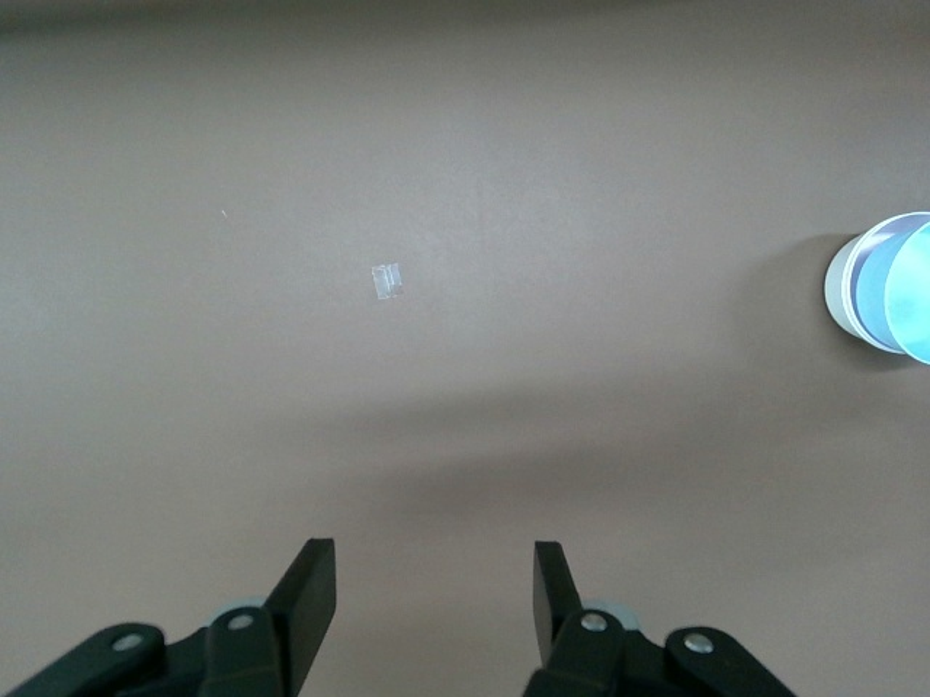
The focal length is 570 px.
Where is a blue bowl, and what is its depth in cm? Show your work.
Position in the image: (892, 283)
Opposite edges: (892, 237), (892, 347)
Size in the image = 347 - 237 = 110 px
Actual size ≈ 8.9 cm
Depth = focal length · actual size / size in the image = 570 · 8.9 / 110 = 46.1 cm
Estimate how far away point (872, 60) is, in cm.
50.1
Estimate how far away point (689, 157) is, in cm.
50.8
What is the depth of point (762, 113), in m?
0.505
